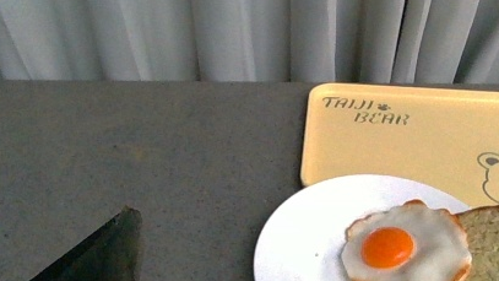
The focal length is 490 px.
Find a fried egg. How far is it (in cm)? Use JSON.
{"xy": [406, 252], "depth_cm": 36.9}
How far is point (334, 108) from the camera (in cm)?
62.1
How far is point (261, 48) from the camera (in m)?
0.675
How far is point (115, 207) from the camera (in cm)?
46.6
